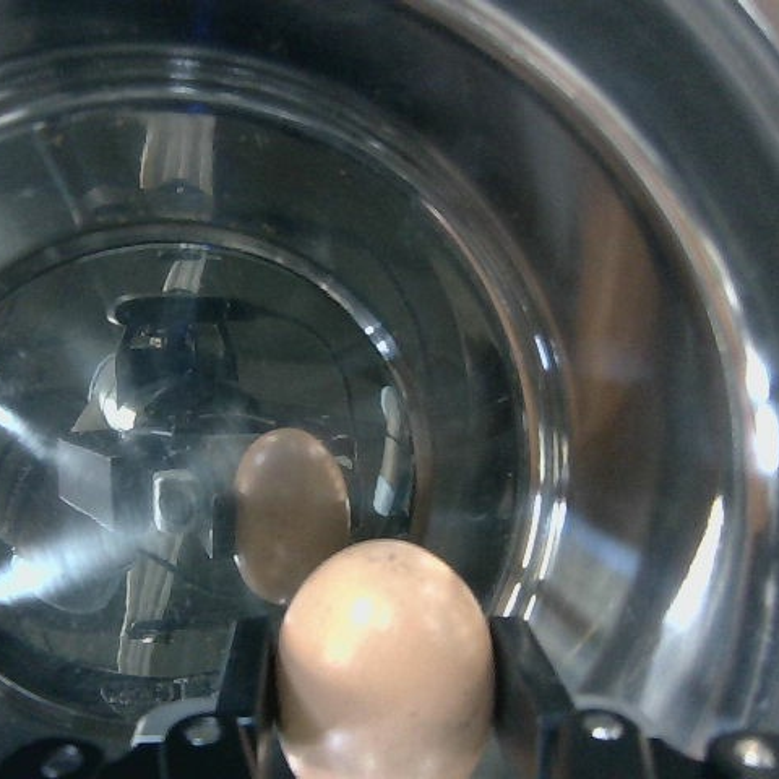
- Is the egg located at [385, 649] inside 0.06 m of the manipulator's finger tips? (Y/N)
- Y.
